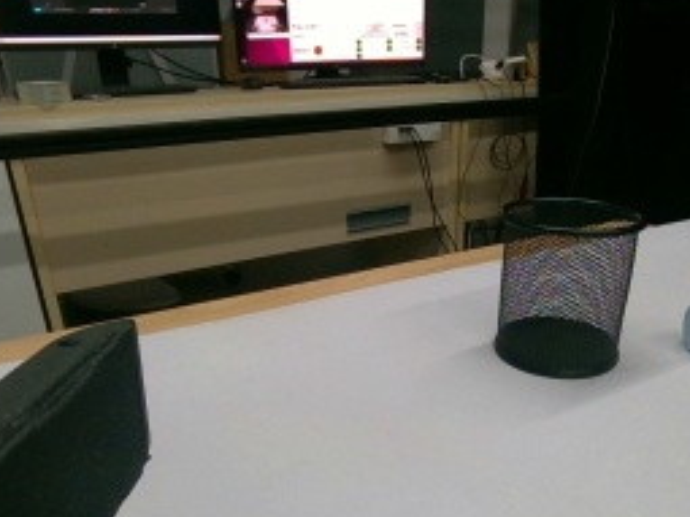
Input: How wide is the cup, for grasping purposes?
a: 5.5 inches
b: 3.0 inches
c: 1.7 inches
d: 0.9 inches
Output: b
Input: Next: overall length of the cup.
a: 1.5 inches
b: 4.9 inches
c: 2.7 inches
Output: b
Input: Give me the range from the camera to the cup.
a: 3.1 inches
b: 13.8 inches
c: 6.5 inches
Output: b
